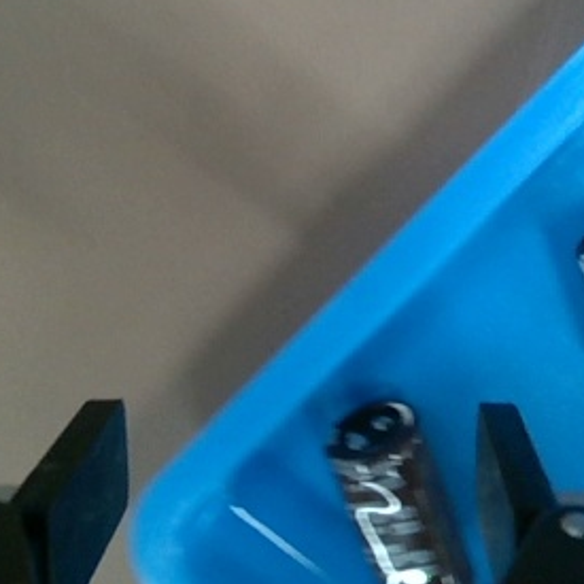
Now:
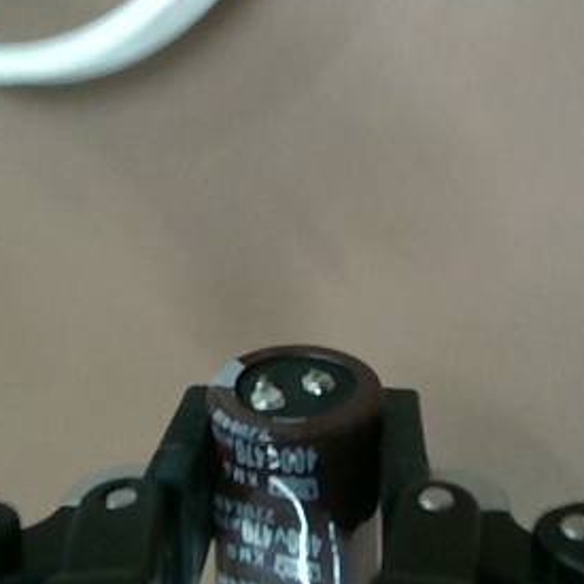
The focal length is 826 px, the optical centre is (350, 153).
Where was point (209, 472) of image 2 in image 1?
on the gripper
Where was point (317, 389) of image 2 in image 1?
moved
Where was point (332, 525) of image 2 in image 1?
moved
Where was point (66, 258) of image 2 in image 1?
out of view
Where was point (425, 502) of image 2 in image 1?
on the gripper
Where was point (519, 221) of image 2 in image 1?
out of view
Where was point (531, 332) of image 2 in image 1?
out of view
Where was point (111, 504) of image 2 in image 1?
on the gripper
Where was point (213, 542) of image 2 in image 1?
on the gripper
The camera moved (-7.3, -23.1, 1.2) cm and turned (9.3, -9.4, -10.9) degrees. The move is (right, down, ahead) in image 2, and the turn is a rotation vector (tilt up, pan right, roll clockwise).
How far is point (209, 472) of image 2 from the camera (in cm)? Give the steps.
Same point in image 1: it moves with the camera, so can't triangulate
Depth ≈ 14.1 cm
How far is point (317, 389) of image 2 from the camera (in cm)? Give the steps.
Same point in image 1: it moved, so can't triangulate
Depth ≈ 14.2 cm
